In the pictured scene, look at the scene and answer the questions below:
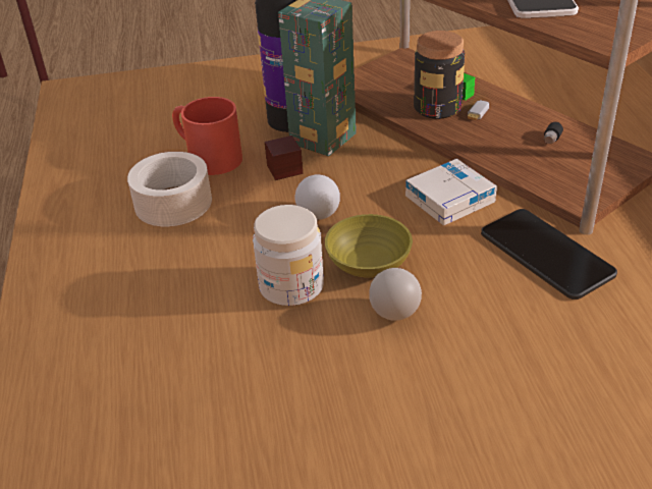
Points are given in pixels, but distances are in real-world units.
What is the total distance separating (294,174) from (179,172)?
0.509ft

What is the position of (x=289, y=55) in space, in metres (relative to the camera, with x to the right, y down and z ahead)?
(-0.048, -0.252, 1.109)

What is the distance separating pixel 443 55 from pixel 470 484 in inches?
24.40

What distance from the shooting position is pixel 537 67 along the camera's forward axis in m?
1.35

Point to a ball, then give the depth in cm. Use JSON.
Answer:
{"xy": [395, 293], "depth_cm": 87.6}

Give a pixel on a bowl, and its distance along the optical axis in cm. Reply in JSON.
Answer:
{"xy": [368, 245], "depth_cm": 100.9}

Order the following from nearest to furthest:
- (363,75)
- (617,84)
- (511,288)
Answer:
(617,84) < (511,288) < (363,75)

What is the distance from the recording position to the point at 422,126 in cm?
119.6

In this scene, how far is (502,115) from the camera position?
47.59 inches

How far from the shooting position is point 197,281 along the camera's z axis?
0.98 meters

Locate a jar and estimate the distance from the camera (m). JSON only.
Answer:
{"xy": [288, 255], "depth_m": 0.889}

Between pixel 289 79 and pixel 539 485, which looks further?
pixel 289 79

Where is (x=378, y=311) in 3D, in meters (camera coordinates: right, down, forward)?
(0.056, 0.071, 0.892)

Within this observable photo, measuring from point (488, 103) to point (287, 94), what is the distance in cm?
29.8

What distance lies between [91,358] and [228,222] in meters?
0.26

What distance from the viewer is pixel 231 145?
1.14 meters

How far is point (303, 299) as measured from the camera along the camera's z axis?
92.9cm

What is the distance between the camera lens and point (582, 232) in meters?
1.01

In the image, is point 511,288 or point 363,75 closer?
point 511,288

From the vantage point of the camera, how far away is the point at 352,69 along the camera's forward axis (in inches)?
45.25
